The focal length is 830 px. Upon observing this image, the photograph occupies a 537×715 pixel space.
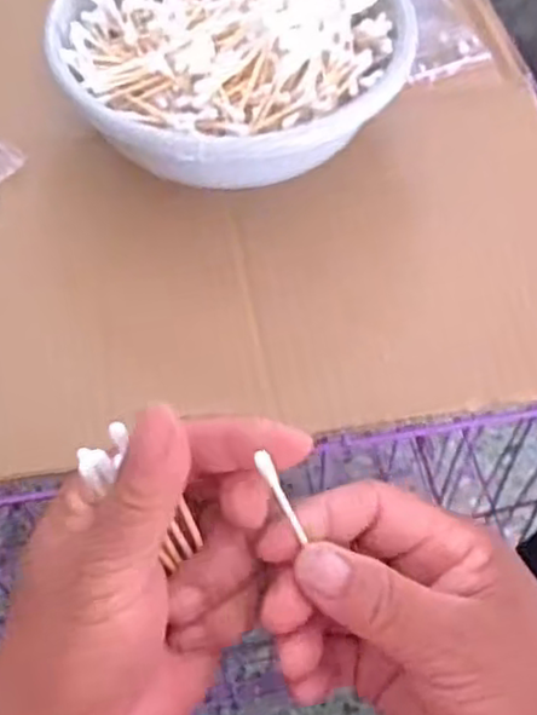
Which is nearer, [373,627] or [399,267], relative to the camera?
[373,627]

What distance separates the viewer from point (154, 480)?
0.241m

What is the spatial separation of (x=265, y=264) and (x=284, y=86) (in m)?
0.132

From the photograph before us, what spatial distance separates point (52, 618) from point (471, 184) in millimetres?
354

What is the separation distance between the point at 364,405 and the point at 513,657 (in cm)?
28.3

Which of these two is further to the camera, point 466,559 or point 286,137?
point 286,137

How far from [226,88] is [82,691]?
0.991 feet

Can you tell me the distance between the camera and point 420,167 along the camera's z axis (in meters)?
0.504

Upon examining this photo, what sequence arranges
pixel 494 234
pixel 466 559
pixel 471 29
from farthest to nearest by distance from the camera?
1. pixel 471 29
2. pixel 494 234
3. pixel 466 559

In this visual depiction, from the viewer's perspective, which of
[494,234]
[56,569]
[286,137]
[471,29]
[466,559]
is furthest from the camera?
[471,29]

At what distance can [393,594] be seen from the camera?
0.850 feet

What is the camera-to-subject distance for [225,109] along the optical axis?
42.2 cm

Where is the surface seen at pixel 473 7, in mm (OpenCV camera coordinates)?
(132, -226, 549)

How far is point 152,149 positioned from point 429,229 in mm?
181

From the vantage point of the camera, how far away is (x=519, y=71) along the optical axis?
0.515 metres

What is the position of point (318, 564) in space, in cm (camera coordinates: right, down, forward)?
(1.6, 6.5, 26.3)

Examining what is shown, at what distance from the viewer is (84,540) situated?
0.822 ft

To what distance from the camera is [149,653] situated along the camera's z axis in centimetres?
25.4

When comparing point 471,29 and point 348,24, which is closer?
point 348,24

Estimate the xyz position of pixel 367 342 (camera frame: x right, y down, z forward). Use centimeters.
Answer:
(6.1, -0.9, 52.3)

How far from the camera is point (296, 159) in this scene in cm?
42.0

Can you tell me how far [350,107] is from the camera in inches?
16.52

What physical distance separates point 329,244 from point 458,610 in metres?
0.297
